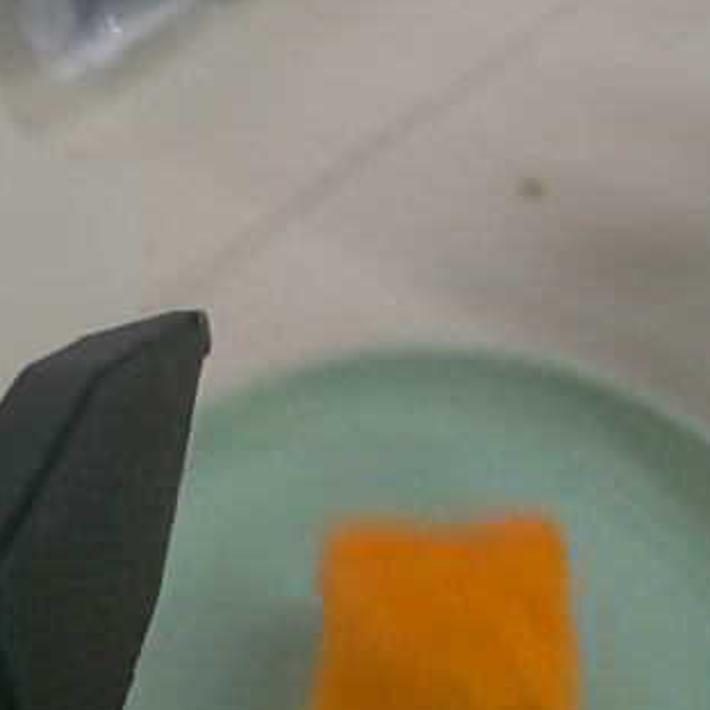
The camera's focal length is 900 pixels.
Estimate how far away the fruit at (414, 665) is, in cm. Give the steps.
Real size: about 4.8 cm
Endpoints: (319, 665), (579, 665)
Size in the image = 579 - 319 = 260 px
Depth = focal length * real size / size in the image = 900 * 4.8 / 260 = 16.6 cm
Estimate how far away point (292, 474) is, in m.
0.246
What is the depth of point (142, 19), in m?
0.441
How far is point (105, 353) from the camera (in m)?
0.082
